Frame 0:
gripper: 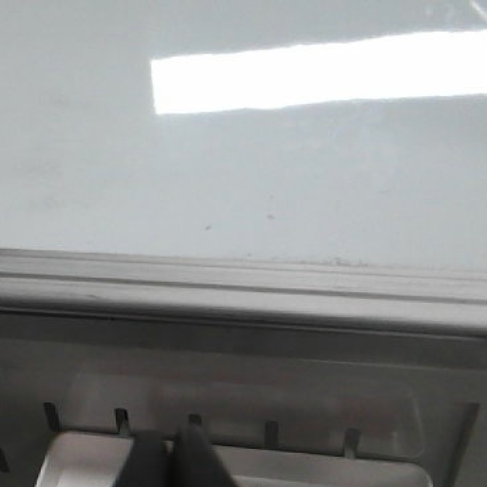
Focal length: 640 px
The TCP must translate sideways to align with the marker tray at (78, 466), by 2.0 inches to the left.
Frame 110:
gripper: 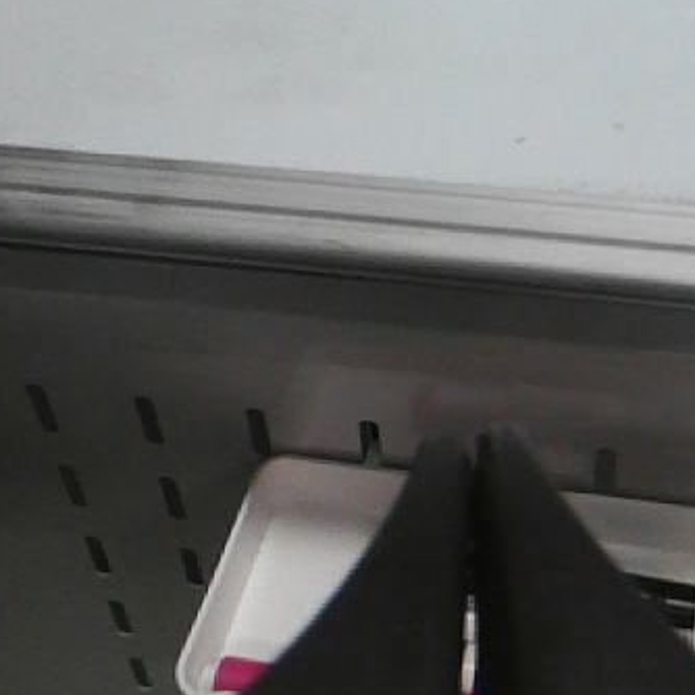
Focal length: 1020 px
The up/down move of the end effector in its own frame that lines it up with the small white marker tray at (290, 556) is 6.1 inches down.
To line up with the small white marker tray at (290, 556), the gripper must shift left.
